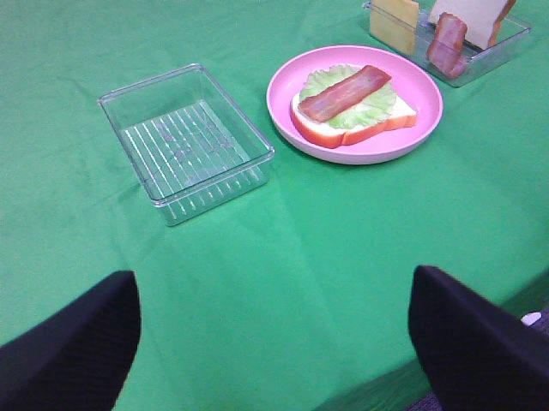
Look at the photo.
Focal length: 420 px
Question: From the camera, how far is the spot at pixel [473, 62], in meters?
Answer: around 0.541 m

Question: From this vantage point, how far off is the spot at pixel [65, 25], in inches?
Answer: around 27.6 in

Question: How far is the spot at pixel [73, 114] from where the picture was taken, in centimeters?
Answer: around 55.3 cm

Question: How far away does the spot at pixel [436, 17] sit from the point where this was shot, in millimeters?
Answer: around 655 mm

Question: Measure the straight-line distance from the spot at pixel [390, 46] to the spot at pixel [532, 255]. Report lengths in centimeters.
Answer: around 36.3 cm

